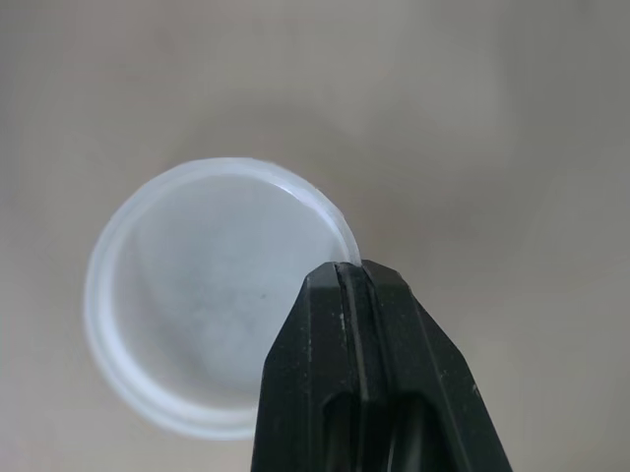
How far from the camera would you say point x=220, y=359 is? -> 10.1 cm
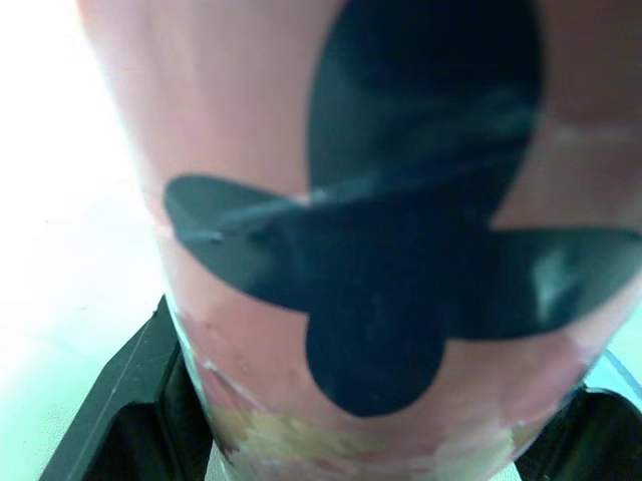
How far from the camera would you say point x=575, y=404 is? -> 6.3 cm
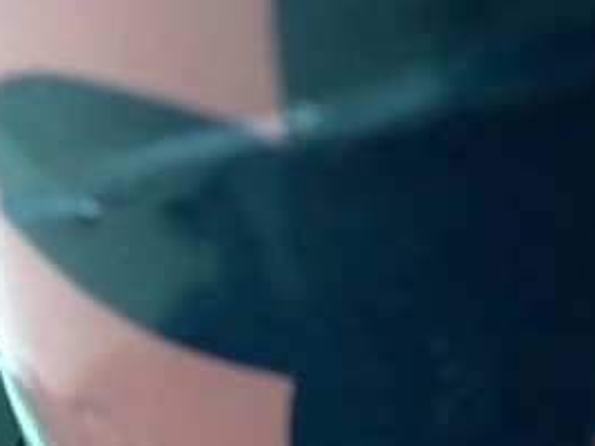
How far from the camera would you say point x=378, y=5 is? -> 3.9 cm
